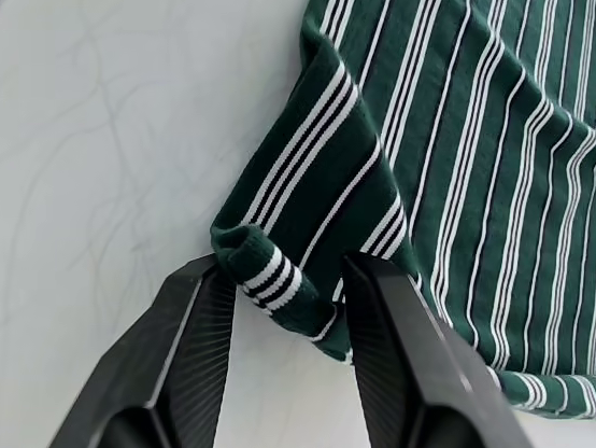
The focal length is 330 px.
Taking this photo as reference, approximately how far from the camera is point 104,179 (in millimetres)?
94

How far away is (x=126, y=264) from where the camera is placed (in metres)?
0.094

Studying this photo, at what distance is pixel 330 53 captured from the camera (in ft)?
0.349

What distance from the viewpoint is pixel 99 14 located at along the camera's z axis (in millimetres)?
96

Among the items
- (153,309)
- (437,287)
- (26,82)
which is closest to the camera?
(153,309)

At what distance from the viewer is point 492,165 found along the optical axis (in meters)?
0.157

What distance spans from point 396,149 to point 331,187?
0.151 feet

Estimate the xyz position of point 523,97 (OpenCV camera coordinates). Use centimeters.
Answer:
(11.3, -6.3, 16.7)

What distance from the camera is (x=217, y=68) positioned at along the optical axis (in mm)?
106

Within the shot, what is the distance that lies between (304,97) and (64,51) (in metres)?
0.069

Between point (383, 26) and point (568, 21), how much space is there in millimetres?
154

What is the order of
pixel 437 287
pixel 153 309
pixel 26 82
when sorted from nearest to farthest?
pixel 153 309
pixel 26 82
pixel 437 287

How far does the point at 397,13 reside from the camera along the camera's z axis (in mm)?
134

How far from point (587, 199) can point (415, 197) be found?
135mm

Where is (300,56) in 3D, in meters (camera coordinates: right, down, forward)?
(0.001, -0.058, 0.116)

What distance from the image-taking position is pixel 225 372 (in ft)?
0.271

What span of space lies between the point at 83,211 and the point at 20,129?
26 mm

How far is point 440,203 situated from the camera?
0.143 metres

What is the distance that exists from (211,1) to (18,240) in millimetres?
91

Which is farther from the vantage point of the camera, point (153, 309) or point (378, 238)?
point (378, 238)

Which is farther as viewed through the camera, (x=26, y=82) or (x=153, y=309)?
(x=26, y=82)

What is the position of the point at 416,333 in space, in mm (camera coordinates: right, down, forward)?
(22, 20, 59)

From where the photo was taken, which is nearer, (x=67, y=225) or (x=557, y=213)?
(x=67, y=225)
